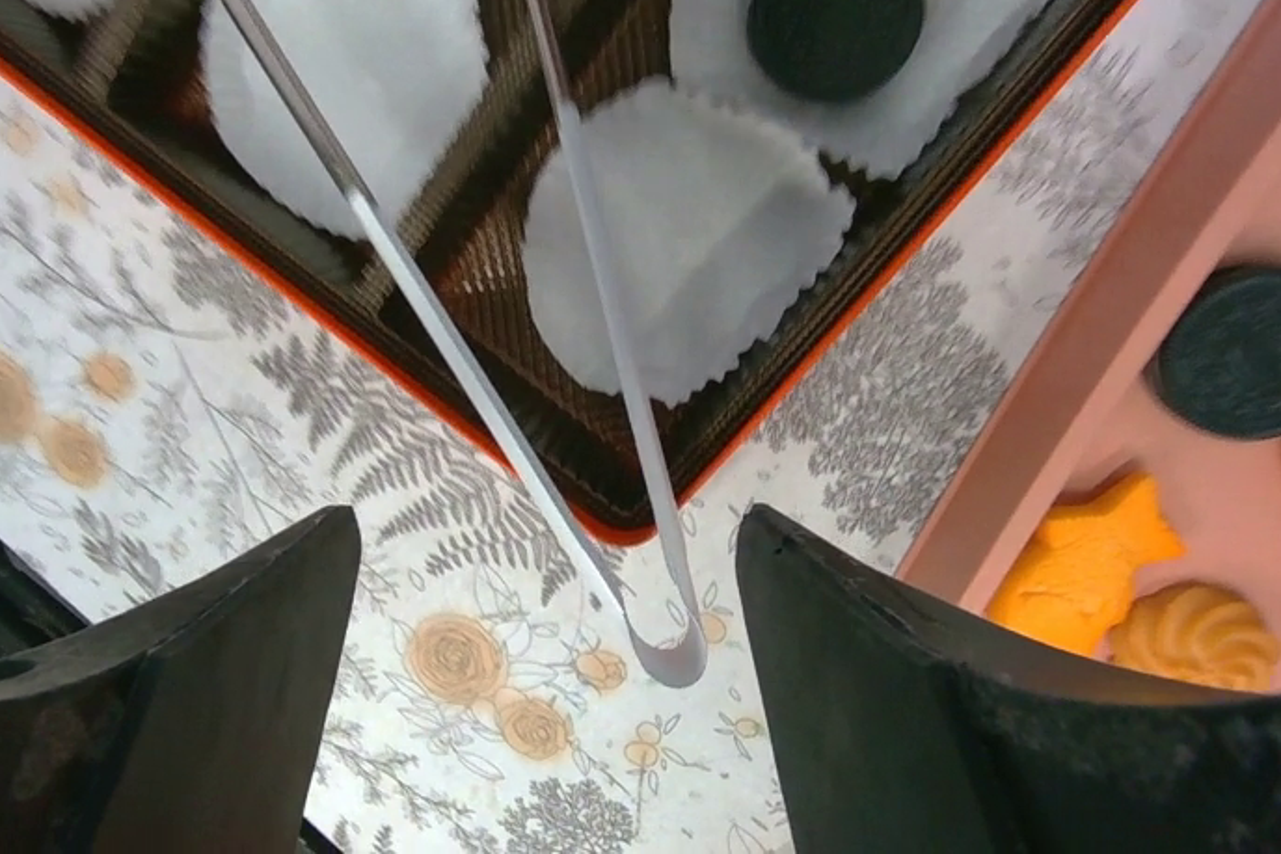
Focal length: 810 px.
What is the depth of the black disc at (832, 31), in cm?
21.1
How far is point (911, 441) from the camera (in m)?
0.258
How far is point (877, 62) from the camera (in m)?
0.217
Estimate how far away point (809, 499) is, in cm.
27.0
